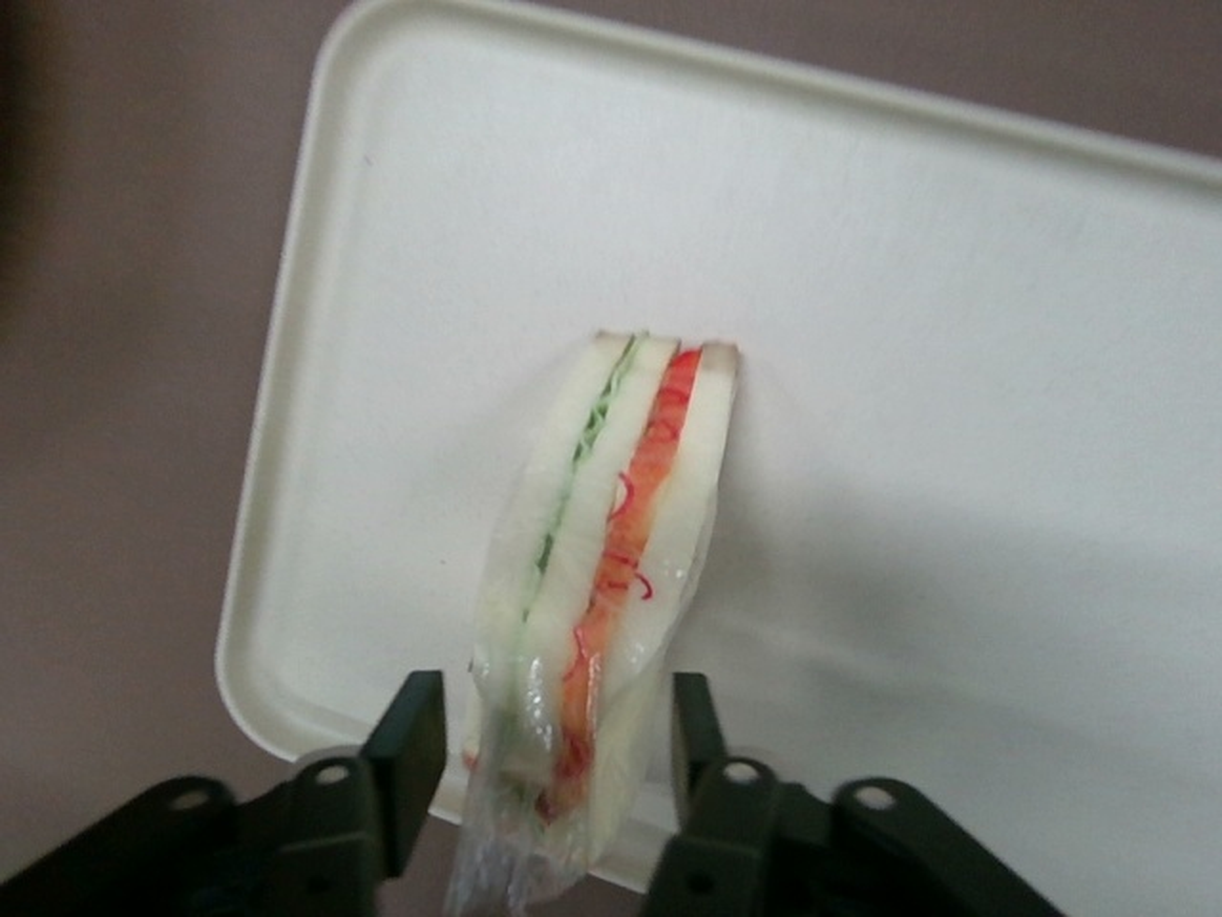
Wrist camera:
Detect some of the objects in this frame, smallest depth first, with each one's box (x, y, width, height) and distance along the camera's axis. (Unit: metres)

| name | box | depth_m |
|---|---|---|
| wrapped sandwich | [447, 334, 292, 581] | 0.172 |
| white tray | [218, 2, 1004, 915] | 0.230 |

